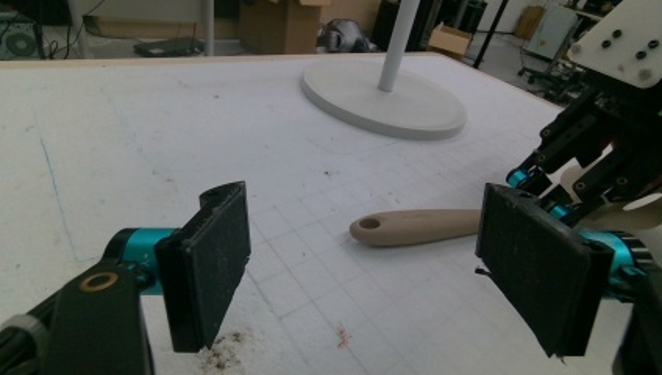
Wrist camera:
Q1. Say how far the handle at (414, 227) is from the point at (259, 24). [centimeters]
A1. 241.6 cm

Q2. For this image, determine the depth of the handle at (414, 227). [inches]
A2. 8.6 in

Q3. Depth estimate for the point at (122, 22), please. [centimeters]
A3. 207.0 cm

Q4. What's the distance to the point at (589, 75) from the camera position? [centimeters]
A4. 21.4 cm

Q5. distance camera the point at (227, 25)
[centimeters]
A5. 241.7 cm

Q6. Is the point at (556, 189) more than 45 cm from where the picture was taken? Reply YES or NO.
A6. NO

